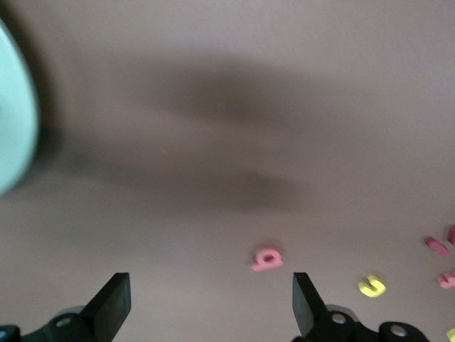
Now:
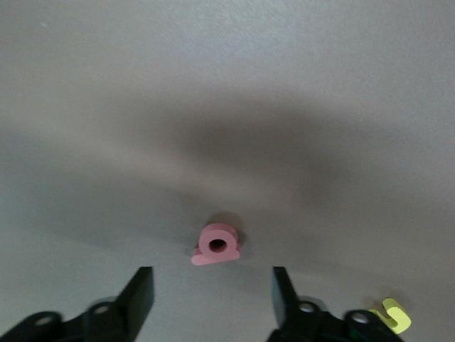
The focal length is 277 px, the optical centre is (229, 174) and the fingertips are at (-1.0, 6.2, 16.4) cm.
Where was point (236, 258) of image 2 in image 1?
[281, 265]
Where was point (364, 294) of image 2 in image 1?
[356, 274]
